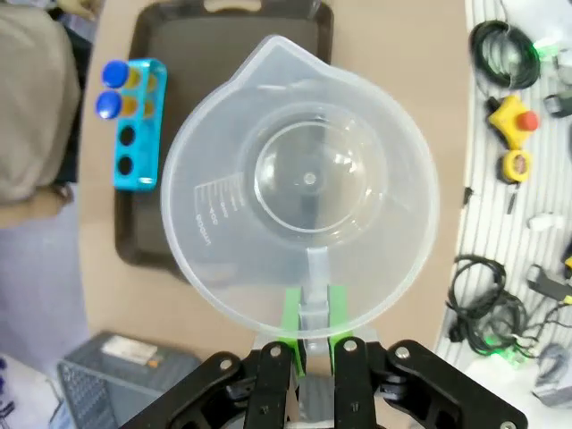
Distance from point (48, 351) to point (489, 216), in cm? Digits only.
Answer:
239.1
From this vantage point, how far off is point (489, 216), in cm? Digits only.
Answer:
56.4
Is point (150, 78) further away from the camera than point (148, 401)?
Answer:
nope
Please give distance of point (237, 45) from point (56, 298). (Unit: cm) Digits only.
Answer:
183.4
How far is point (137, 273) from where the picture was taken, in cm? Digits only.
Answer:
47.0
